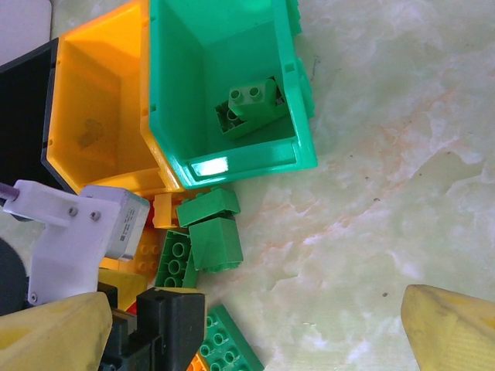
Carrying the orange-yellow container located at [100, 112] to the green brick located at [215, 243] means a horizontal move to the right in the frame.
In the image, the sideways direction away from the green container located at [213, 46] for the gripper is right.
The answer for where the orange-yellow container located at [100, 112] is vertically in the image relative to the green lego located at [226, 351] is up.
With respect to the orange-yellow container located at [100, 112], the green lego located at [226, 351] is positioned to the right in the frame.
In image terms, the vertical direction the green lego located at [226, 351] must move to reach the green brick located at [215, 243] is up.
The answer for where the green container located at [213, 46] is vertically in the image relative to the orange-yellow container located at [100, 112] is up.
